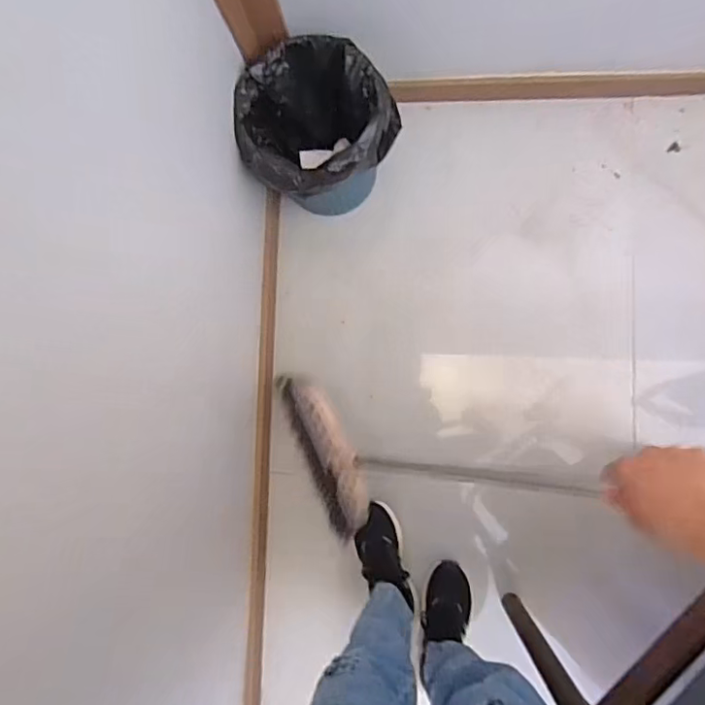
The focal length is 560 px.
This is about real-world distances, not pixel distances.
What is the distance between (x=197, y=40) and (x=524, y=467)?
908 millimetres

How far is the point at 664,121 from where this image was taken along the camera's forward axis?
3.582 feet

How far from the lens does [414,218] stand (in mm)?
1164

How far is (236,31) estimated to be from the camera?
3.033 ft

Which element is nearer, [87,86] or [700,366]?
[87,86]

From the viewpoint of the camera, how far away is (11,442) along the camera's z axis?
54.5 cm

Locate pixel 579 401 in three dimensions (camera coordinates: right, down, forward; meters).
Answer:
(0.425, 0.092, 1.055)

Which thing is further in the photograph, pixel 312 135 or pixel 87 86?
pixel 312 135

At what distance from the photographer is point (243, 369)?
3.335 ft

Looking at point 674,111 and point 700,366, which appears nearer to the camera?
point 674,111

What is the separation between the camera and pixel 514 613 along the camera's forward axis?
101.9 centimetres

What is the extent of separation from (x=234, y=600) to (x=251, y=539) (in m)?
0.111

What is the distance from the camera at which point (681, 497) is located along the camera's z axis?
39.8cm

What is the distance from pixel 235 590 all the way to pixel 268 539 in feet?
0.459

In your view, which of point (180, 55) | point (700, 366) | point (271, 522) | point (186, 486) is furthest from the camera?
point (700, 366)

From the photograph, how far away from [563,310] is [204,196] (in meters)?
0.717

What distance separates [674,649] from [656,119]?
3.058 feet

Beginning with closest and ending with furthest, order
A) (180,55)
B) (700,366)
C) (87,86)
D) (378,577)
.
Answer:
(87,86) → (180,55) → (378,577) → (700,366)

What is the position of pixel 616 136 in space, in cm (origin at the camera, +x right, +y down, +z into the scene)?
(52.0, -42.6, 111.1)

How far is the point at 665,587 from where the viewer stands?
3.073ft

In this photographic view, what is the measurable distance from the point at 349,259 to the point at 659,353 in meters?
0.837

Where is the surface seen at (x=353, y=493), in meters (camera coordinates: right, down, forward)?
(0.002, 0.236, 0.942)

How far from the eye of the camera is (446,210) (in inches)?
45.82
